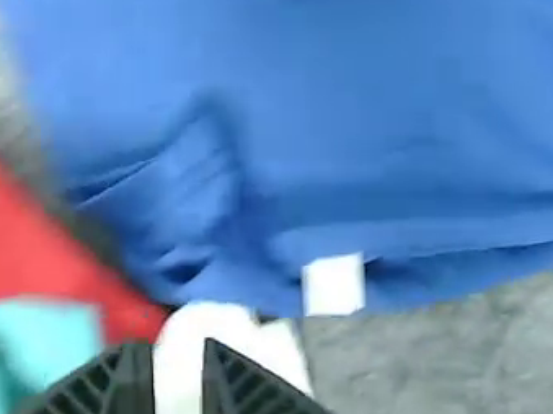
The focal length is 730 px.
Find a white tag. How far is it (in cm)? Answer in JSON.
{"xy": [333, 281], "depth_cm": 22.3}
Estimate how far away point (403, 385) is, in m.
0.25
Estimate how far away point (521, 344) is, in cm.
25.0
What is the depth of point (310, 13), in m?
0.24
